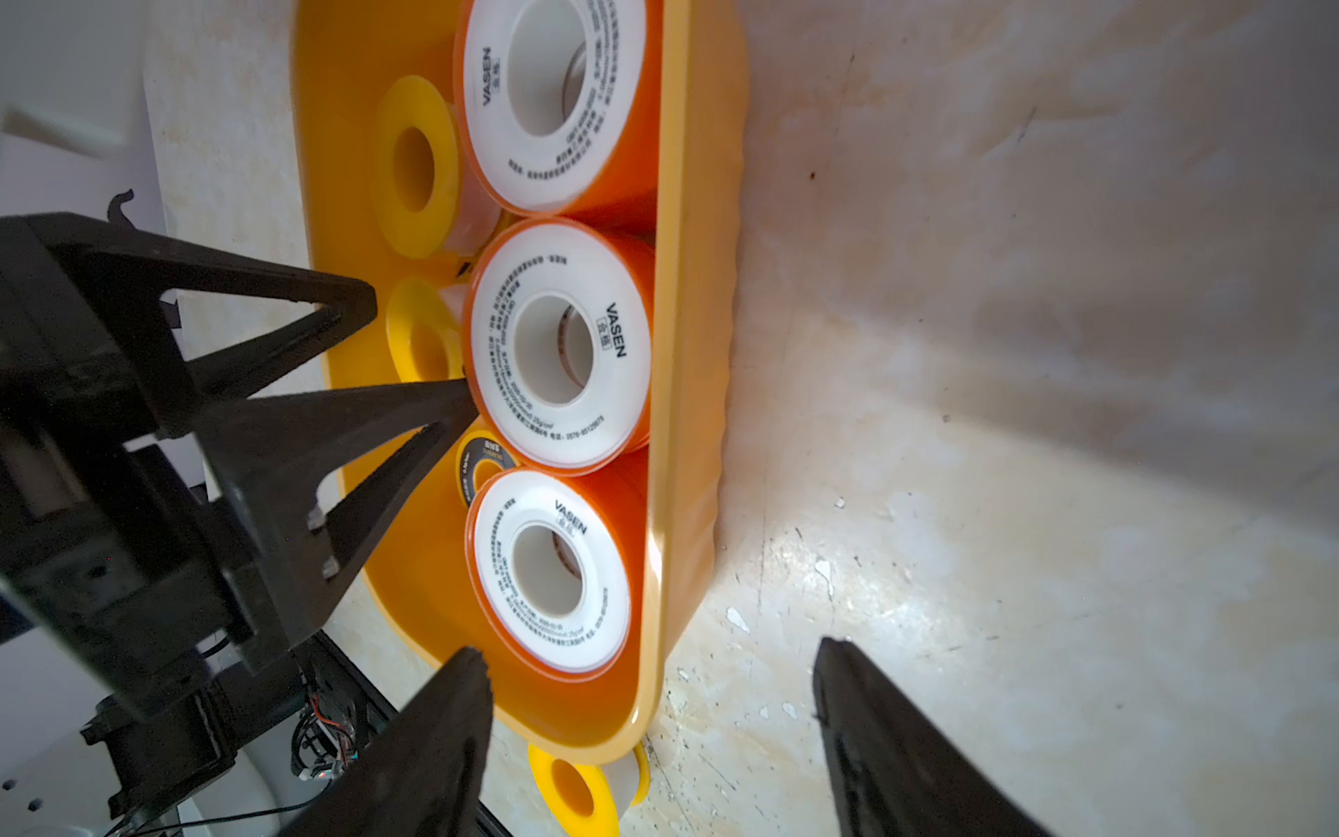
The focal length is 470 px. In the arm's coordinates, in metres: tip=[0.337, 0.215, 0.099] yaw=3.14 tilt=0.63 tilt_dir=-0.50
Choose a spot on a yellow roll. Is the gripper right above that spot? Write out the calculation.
Yellow roll: pixel (434, 207)
Going straight down, the gripper lands at: (789, 519)
Gap right in the image ≈ -0.122 m
Gap up in the image ≈ 0.103 m
Image right, in the arm's axes = (cos(yaw), sin(yaw)) = (cos(3.14), sin(3.14)) = (-1.000, 0.002)
Image up, in the arm's axes = (-sin(yaw), cos(yaw)) = (-0.002, -1.000)
Move = gap right × image right + gap up × image up = -0.122 × (-1.000, 0.002) + 0.103 × (-0.002, -1.000) = (0.122, -0.103) m
New position = tip + move = (0.337, 0.215) + (0.122, -0.103) = (0.459, 0.112) m
Length of the move = √(0.122² + (-0.103)²) = 0.160 m
Lined up (within 0.02 m)? 0.160 ≥ 0.02, so no
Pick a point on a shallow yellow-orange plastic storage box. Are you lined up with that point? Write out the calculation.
Shallow yellow-orange plastic storage box: pixel (360, 44)
Going straight down, the gripper lands at: (789, 519)
Gap right in the image ≈ -0.150 m
Gap up in the image ≈ 0.158 m
Image right, in the arm's axes = (cos(yaw), sin(yaw)) = (cos(3.14), sin(3.14)) = (-1.000, 0.002)
Image up, in the arm's axes = (-sin(yaw), cos(yaw)) = (-0.002, -1.000)
Move = gap right × image right + gap up × image up = -0.150 × (-1.000, 0.002) + 0.158 × (-0.002, -1.000) = (0.150, -0.158) m
New position = tip + move = (0.337, 0.215) + (0.150, -0.158) = (0.487, 0.057) m
Length of the move = √(0.150² + (-0.158)²) = 0.218 m
Lined up (within 0.02 m)? 0.218 ≥ 0.02, so no
